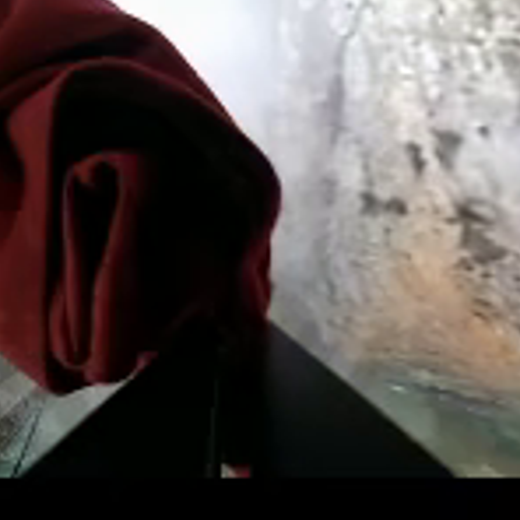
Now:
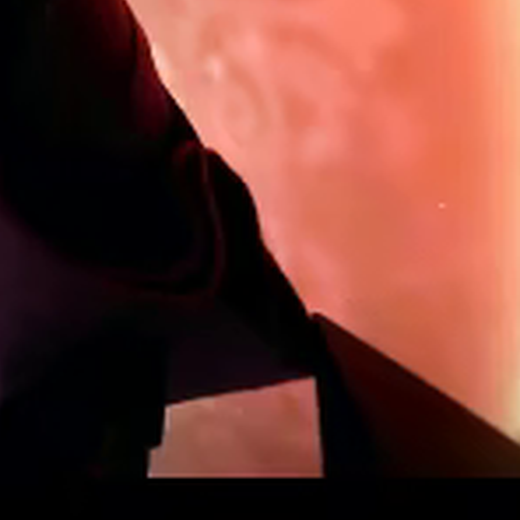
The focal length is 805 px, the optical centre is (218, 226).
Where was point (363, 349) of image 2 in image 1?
on the gripper
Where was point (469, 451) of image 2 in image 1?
on the gripper
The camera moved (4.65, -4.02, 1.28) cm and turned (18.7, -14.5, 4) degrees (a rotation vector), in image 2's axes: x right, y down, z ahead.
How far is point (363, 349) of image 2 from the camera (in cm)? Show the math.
In image 1: it moves with the camera, so can't triangulate
Depth ≈ 14.6 cm
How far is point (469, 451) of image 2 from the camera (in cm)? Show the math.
In image 1: it moves with the camera, so can't triangulate
Depth ≈ 10.7 cm
